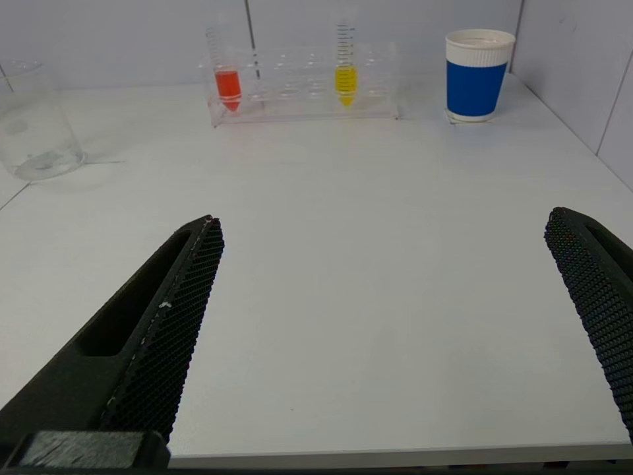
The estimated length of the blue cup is 107 millimeters.
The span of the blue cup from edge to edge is 63 millimeters.
